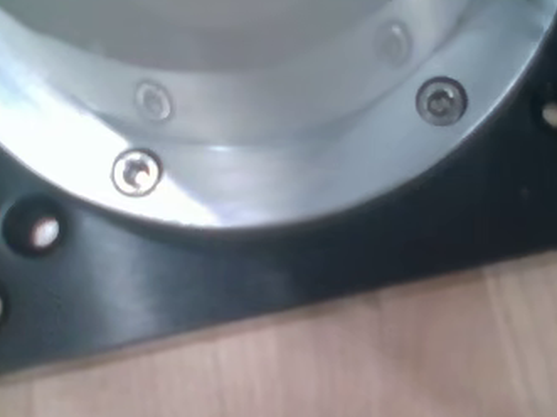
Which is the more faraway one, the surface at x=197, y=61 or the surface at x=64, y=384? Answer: The surface at x=64, y=384.
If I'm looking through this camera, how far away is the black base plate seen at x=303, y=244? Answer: 18.6 centimetres.
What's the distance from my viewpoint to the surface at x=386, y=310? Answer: 18.5 centimetres.
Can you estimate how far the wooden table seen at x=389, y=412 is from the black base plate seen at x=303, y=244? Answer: 3.4 centimetres.
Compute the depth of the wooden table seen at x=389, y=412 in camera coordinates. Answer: 18.0 centimetres.
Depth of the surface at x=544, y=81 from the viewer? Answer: 18.6 centimetres.
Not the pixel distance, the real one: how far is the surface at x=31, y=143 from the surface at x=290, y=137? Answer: 4.6 centimetres.
